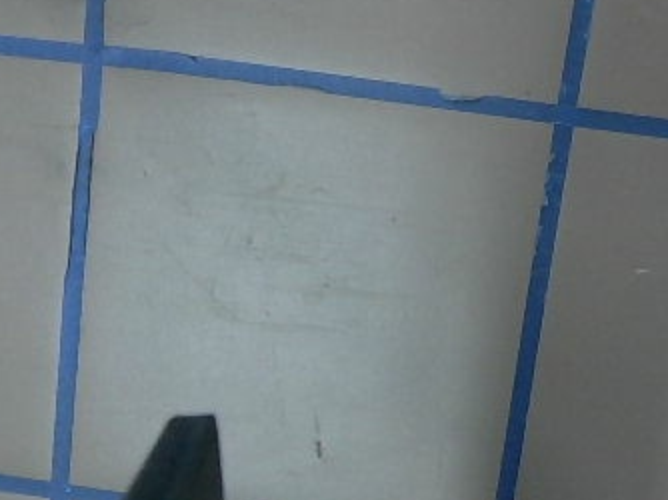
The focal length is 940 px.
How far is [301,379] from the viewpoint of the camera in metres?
0.502

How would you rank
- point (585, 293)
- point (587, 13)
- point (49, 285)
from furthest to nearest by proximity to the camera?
point (49, 285) → point (585, 293) → point (587, 13)

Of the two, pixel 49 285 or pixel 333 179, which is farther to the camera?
pixel 49 285

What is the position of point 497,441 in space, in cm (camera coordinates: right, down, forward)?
(8.6, 10.1, 49.5)

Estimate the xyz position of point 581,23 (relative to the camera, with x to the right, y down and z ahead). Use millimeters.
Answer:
(120, -111, 445)

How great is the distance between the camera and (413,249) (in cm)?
47.9

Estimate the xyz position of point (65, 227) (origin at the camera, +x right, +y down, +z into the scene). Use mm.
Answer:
(-138, -12, 502)

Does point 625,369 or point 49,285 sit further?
point 49,285

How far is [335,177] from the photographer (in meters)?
0.477

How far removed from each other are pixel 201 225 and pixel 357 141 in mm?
92

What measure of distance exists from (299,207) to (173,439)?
0.347m

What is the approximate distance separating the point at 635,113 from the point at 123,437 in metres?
0.318

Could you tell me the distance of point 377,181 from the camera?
0.475m

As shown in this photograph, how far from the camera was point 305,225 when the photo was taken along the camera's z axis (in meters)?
0.484

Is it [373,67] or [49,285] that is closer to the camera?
[373,67]

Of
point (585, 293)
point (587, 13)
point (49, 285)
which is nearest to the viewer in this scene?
point (587, 13)

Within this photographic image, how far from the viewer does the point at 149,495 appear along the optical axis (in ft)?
0.406

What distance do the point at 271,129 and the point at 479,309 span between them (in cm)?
14.1

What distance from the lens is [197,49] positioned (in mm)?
473

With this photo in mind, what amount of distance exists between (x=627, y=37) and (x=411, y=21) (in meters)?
0.106

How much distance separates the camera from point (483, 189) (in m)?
0.468

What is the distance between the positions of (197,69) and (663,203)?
0.244 m

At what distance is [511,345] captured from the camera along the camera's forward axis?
483 mm
